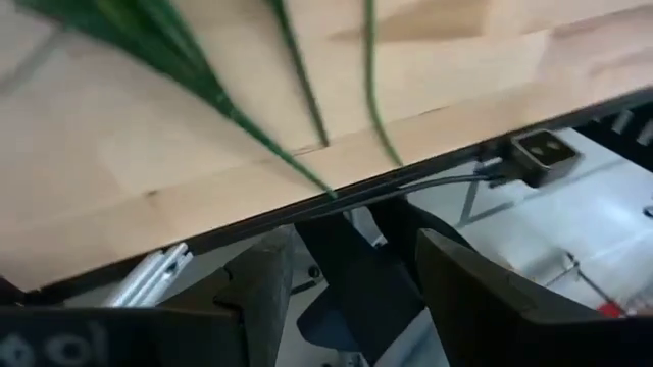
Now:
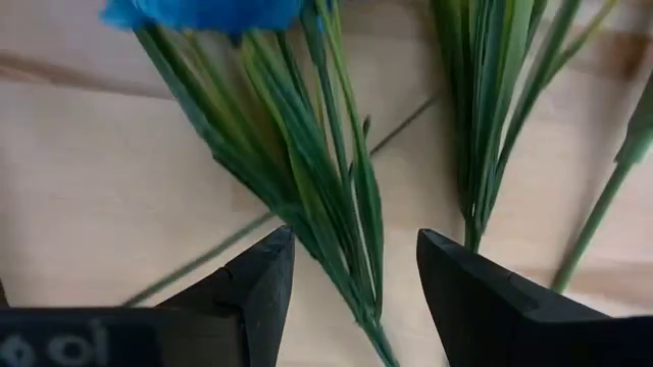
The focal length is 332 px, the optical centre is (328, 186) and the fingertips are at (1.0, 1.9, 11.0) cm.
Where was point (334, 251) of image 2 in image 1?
[173, 62]
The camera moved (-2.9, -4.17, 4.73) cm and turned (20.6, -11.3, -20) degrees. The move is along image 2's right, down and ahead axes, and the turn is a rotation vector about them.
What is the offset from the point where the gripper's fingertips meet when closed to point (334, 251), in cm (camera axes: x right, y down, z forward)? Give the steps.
In image 1: (173, 62)
Lens distortion: small
Without the rotation = (173, 62) rotated by (-20.6, 11.3, 20) degrees = (280, 160)
Parallax in y = 160 − 251 = -91 px
Pixels from centre = 160 − 186 = -26 px
Depth = (focal length × move down − pixels from centre × move ahead) ÷ parallax = (332 × (-4.17) − (-26) × 4.73) ÷ (-91) = (-1384.44 − (-122.98)) ÷ (-91) = -1261.46 ÷ (-91) = 13.9 cm
Right of the camera = (x − centre x) × depth ÷ focal length = (334 − 328) × 13.9 ÷ 332 = 0.3 cm
Down from the camera = (y − centre y) × depth ÷ focal length = (251 − 186) × 13.9 ÷ 332 = 2.7 cm
Offset = (right, down, depth) − fingertips = (0.3, 2.7, 13.9) − (1.0, 1.9, 11.0) = (-0.7, 0.8, 2.9) cm
Would the fingertips close on that exact spot? no
